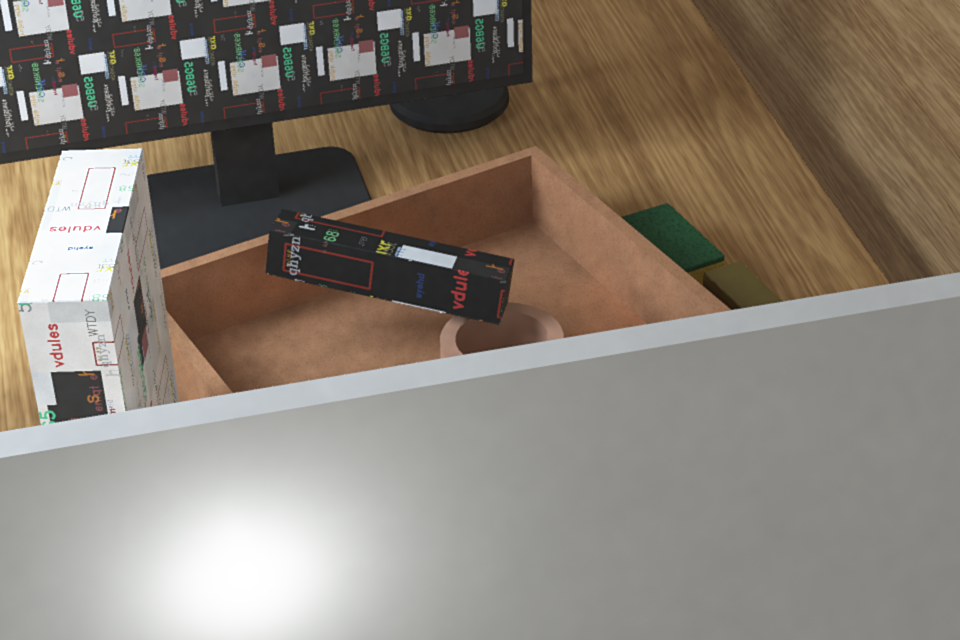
**How far away does the box seen at 389,266 sit from the point where this was shot?**
About 5.7 feet

**How far away does the monitor seen at 238,91 sit from the point where this was shot?**
About 6.3 feet

**How far away does pixel 232,513 sit from the point where this was shot?**
About 3.5 feet

